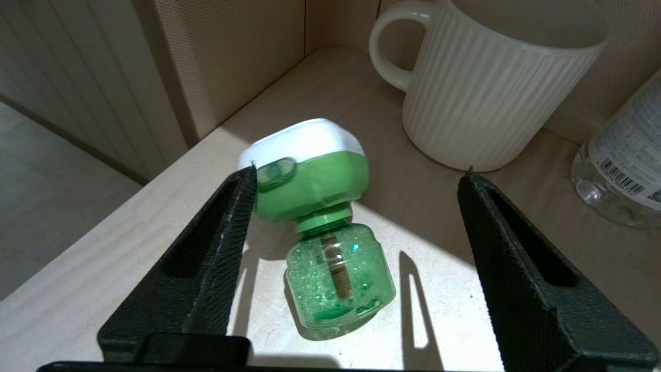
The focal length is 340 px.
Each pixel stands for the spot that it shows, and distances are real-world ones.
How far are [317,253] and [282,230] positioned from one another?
61mm

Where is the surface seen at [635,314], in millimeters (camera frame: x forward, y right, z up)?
(182, 166, -69)

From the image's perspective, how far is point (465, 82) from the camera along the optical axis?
0.599 ft

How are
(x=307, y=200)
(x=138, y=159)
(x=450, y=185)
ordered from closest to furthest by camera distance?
(x=307, y=200)
(x=450, y=185)
(x=138, y=159)

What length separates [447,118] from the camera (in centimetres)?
20.2

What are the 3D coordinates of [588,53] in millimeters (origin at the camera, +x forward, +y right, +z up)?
(160, 124, 65)

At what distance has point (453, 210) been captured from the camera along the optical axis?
8.24 inches

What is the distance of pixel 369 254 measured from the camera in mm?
136

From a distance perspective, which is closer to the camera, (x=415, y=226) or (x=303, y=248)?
(x=303, y=248)

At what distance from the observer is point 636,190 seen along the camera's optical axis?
188 mm

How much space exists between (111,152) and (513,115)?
1.247 metres

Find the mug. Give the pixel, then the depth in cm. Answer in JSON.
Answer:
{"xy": [485, 88], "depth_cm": 17.8}

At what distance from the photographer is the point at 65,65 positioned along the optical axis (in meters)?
0.793

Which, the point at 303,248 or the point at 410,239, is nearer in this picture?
the point at 303,248

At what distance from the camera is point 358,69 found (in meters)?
0.275

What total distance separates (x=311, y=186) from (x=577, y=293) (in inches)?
3.48

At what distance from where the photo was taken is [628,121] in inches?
7.42

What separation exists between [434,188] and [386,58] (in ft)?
0.316
